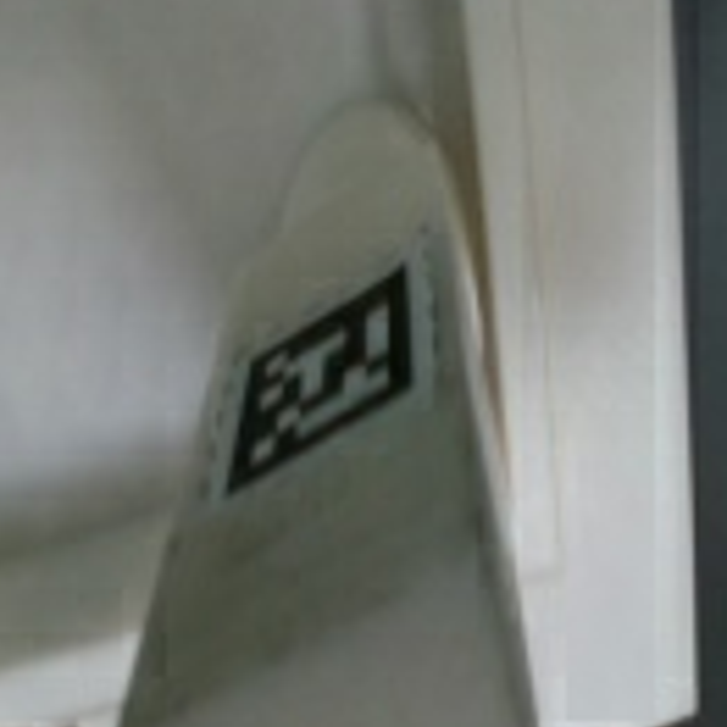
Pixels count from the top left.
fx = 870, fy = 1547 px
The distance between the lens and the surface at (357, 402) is 8.8cm.
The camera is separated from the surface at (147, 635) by 7.7cm.
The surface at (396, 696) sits 6.7cm from the camera.
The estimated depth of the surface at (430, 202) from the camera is 11.8cm.
